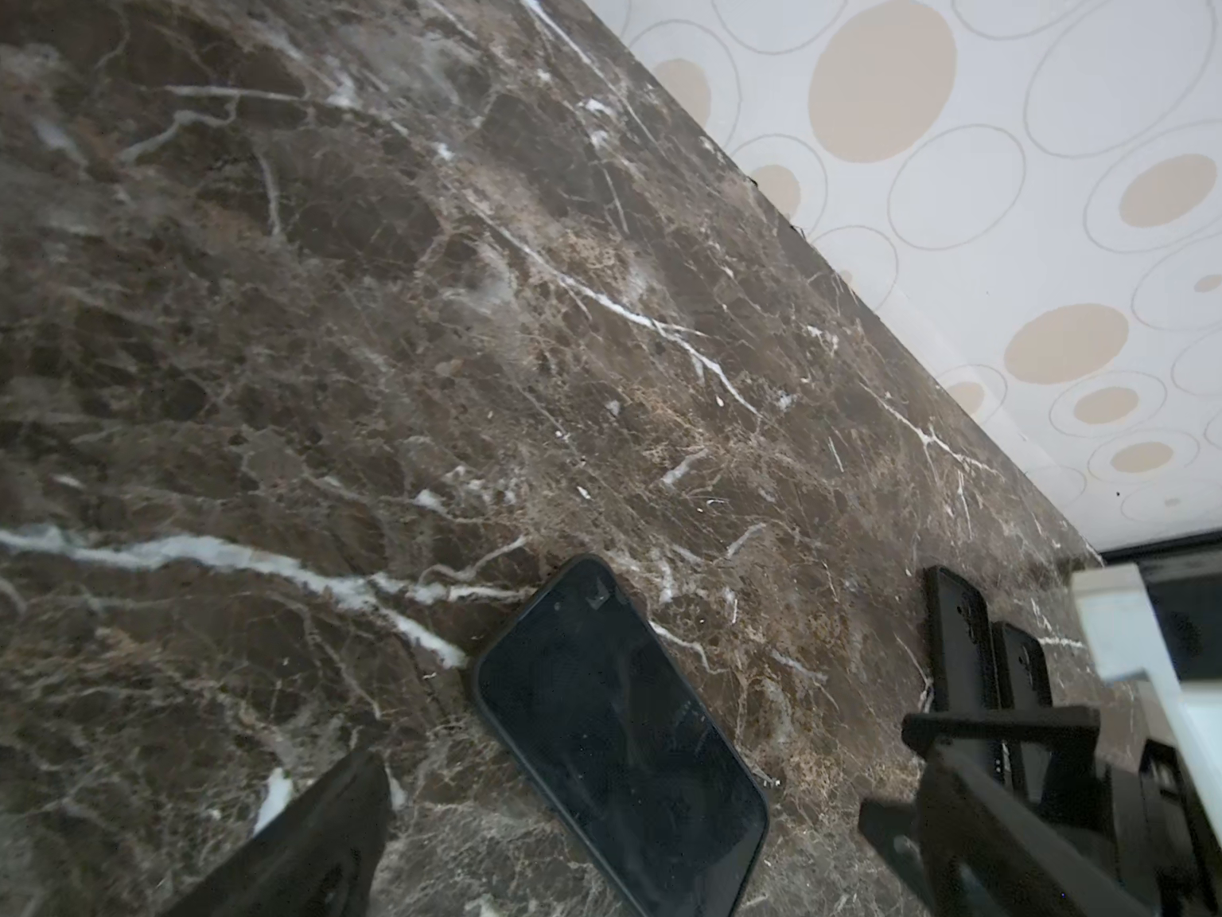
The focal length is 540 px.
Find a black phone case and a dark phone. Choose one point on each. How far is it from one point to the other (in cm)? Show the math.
Black phone case: pixel (568, 571), depth ≈ 21.6 cm
Dark phone: pixel (589, 704), depth ≈ 20.6 cm
Offset across the image ≈ 4.7 cm
Depth offset = 21.6 - 20.6 = 1.0 cm
Straight-line distance = sqrt(offset across the image^2 + depth offset^2) = sqrt(4.7^2 + 1.0^2) = 4.8 cm
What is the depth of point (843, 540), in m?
0.368
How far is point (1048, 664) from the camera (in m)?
0.527
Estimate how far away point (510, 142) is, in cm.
28.5
